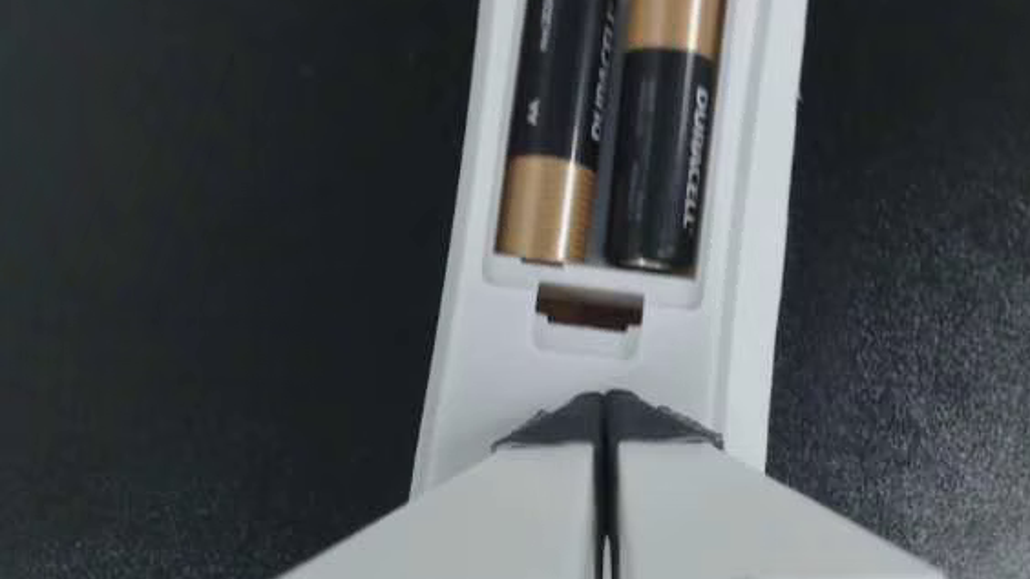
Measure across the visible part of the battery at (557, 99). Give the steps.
True size ≈ 1.5 cm
Endpoints: (516, 94), (608, 106)
Size in pixels = √((608 − 516)² + (106 − 94)²) = 93 px
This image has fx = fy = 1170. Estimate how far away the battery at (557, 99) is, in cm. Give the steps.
Depth = focal length × true size / size in pixels = 1170 × 1.5 / 93 = 18.9 cm
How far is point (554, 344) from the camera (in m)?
0.176
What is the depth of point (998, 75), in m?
0.209
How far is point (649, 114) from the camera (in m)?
0.182
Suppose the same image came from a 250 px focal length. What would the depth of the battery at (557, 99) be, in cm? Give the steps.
Depth = focal length × true size / size in pixels = 250 × 1.5 / 93 = 4.0 cm
